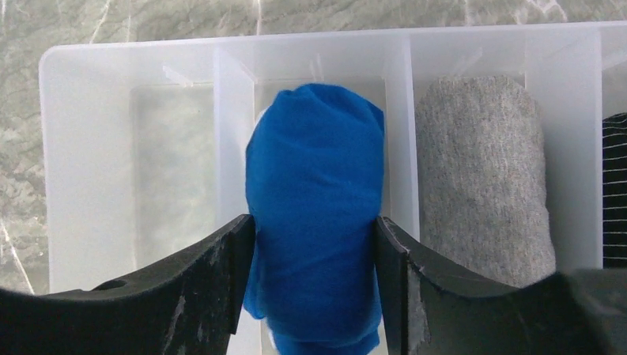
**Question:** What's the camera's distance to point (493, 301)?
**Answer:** around 1.7 inches

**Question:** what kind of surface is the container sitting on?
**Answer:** a grey marbled surface

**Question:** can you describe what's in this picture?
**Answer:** a black gripper is around a bundle of blue fabric in a white divided container, with an empty section on the left and grey and black fabric on the right.

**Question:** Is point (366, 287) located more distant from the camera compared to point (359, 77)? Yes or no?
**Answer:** no

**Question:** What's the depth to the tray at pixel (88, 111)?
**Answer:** around 6.4 inches

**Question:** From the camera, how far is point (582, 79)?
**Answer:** around 5.0 inches

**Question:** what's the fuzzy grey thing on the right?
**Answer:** a rolled or folded piece of grey fabric

